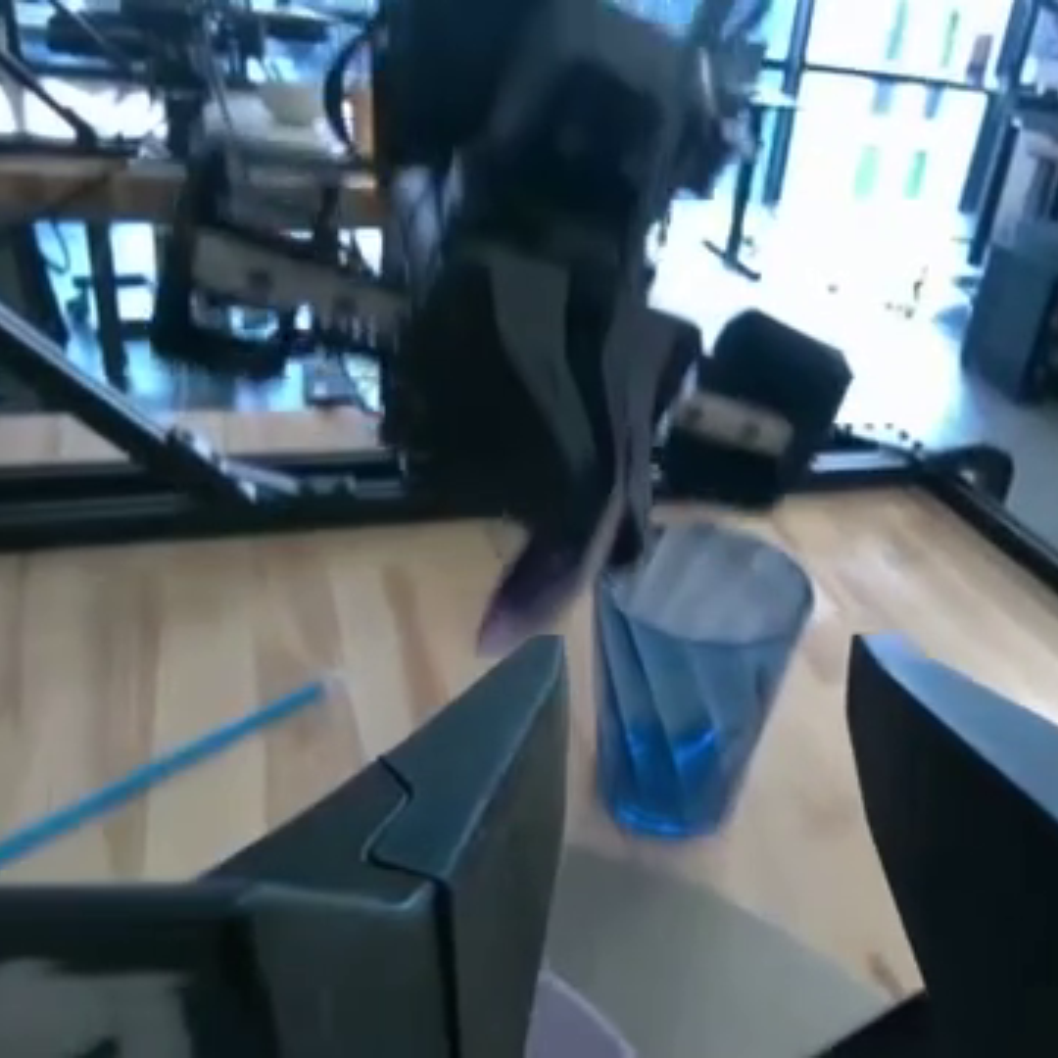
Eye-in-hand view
Q: Would a leftward swipe starting at the thin blue straw, as seen by the camera, head toward the blue cup?
a. yes
b. no
A: b
Q: Were the thin blue straw exchanged with an item placed at the very middle of the picture, in which direction, left or right, would the thin blue straw be carried?
a. right
b. left
A: a
